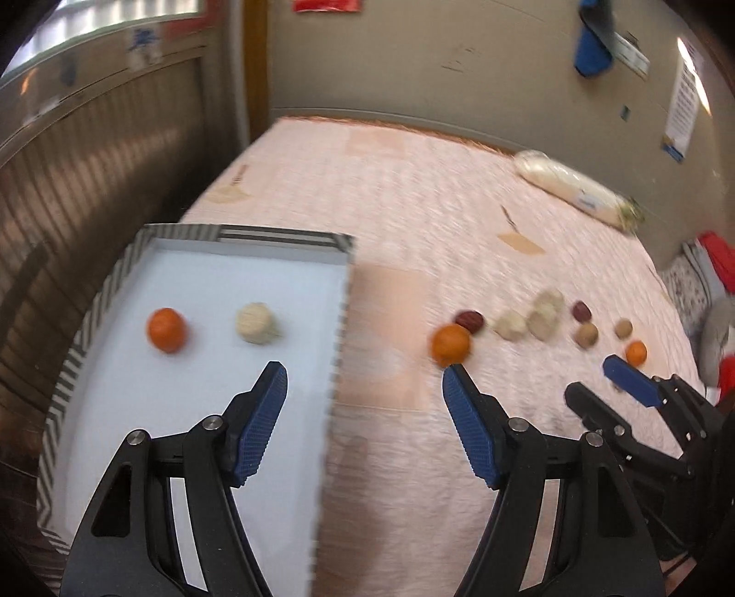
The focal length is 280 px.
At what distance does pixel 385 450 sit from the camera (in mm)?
166

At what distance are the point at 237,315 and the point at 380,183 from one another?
260 millimetres

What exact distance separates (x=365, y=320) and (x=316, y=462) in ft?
0.376

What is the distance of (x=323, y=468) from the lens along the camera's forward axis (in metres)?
0.155

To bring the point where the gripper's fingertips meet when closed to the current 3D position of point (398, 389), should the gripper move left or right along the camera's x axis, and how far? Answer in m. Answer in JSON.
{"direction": "right", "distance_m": 0.025}

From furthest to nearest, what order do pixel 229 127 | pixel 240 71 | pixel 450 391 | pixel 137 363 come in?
pixel 229 127
pixel 240 71
pixel 137 363
pixel 450 391

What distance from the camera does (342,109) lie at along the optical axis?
2.018ft

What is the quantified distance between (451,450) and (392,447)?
0.136ft

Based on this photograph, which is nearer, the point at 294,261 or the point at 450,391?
the point at 450,391

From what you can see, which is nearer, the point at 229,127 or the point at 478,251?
the point at 478,251

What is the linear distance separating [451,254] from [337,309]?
0.139 metres

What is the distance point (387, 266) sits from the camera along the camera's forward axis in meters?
0.265

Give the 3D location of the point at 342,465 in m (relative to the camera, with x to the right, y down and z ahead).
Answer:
(-0.014, 0.105, 0.158)

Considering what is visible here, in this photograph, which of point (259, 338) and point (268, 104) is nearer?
point (259, 338)

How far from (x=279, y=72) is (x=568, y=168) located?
709mm

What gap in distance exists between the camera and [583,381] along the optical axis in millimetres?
204

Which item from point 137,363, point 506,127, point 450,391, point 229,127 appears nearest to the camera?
point 450,391

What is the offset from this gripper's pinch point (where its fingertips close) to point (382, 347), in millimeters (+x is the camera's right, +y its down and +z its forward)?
(15, 2, 82)

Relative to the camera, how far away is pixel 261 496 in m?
0.137

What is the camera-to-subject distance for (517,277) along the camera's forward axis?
278 mm

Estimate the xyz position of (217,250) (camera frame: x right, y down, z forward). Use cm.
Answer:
(-14.2, -4.9, 24.8)

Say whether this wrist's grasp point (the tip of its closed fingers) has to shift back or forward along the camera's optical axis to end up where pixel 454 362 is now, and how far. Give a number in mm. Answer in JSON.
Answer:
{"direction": "forward", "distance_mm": 61}

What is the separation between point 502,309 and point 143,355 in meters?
0.325

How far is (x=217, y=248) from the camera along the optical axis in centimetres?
24.8

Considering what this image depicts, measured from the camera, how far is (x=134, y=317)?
0.199m

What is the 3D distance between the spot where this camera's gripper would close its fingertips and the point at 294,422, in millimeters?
76

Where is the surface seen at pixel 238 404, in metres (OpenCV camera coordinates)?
(-0.041, 0.034, 0.081)
